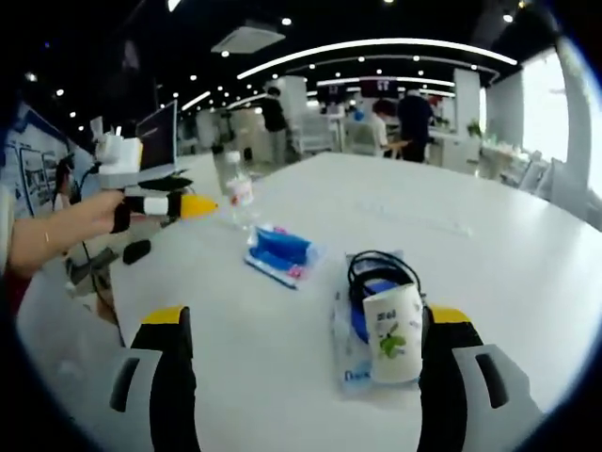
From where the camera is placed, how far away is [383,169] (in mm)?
782

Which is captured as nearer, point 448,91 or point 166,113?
point 166,113

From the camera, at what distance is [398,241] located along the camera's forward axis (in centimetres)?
35.7

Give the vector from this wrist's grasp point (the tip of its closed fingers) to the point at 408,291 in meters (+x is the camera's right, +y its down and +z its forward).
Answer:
(0.076, 0.004, 0.018)

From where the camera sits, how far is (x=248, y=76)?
405.1 centimetres

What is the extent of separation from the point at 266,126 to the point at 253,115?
1.38 m

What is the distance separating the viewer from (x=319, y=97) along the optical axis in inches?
124.93

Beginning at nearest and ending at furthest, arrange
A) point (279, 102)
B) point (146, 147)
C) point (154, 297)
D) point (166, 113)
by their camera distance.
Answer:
1. point (154, 297)
2. point (166, 113)
3. point (146, 147)
4. point (279, 102)

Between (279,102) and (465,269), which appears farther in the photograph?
(279,102)

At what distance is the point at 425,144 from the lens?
207.6cm

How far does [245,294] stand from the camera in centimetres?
28.3

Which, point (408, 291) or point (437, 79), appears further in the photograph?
point (437, 79)

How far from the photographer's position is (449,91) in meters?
3.35

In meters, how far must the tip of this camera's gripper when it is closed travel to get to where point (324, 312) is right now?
0.14

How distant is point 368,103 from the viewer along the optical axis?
261.4 cm

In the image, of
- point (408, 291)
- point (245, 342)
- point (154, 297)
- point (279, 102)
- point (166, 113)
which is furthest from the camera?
point (279, 102)

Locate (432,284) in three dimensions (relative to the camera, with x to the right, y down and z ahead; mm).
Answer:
(197, 98, 253)

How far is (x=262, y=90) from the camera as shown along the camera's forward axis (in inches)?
167.52

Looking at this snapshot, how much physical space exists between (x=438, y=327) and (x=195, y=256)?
0.43m

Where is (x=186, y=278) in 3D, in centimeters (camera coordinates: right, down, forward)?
(-22.2, 10.6, 31.7)

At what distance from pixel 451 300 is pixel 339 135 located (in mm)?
3090

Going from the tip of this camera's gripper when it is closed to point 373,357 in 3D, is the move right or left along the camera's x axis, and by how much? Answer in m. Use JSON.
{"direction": "right", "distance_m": 0.050}

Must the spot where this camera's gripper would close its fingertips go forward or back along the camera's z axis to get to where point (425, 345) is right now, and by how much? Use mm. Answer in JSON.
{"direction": "back", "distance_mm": 60}

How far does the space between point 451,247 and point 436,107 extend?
5432 mm

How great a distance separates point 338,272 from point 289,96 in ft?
16.76

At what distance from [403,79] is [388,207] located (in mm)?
5484

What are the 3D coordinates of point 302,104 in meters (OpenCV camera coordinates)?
(-0.067, -2.880, 4.286)
